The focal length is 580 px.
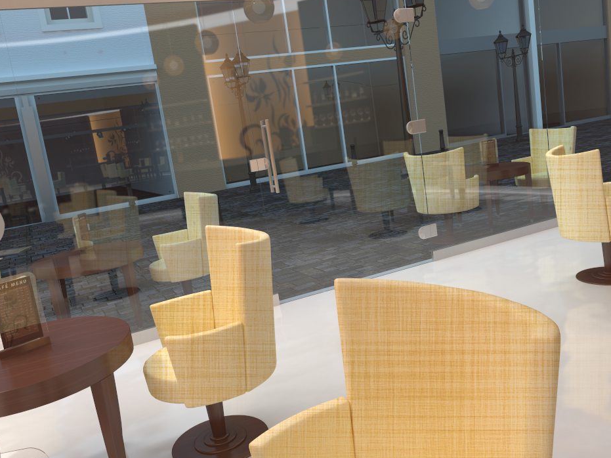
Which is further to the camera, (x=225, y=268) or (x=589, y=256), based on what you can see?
(x=589, y=256)

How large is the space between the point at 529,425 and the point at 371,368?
1.92ft

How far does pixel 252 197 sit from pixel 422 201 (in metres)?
1.72

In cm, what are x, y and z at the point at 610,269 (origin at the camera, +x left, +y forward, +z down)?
(-232, 442, 31)

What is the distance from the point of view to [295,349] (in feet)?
12.8

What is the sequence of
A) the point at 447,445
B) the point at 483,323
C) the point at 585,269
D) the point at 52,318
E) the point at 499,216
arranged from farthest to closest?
1. the point at 499,216
2. the point at 585,269
3. the point at 52,318
4. the point at 447,445
5. the point at 483,323

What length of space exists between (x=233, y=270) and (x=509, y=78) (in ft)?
13.4

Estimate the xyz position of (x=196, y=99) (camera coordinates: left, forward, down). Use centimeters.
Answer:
(84, 449, -100)

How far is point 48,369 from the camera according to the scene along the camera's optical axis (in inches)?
89.0

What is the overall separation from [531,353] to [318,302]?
12.5ft

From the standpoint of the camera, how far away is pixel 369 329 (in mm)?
1645

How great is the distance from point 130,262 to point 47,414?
128 cm

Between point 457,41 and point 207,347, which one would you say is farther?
point 457,41

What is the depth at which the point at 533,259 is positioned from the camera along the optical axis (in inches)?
205

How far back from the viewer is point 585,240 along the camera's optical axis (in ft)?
13.8

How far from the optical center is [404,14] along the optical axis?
17.1ft

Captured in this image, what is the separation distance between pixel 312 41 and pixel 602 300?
9.82ft

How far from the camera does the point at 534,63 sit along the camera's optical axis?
5.95 m

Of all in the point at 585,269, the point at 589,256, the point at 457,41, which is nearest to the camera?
the point at 585,269

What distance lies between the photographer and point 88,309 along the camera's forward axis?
14.1ft

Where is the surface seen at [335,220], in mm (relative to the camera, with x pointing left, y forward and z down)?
(-260, 5122, -72)

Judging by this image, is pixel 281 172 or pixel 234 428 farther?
pixel 281 172

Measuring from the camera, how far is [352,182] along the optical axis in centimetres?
516
